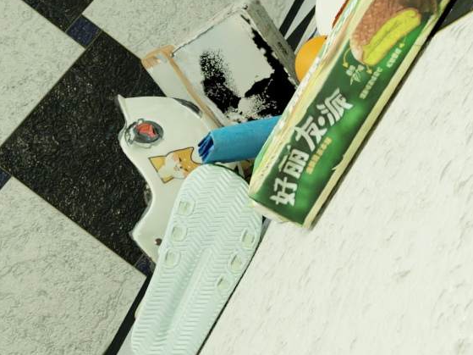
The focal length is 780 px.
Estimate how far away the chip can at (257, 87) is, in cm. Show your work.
Edge pixels: (274, 59), (245, 98)
Physical span parallel to the image plane ≈ 8.1 cm
Span in the image = √((274 - 245)² + (98 - 59)²) = 49 px
Depth = focal length · physical span / span in the image = 780 · 8.1 / 49 = 128.9 cm
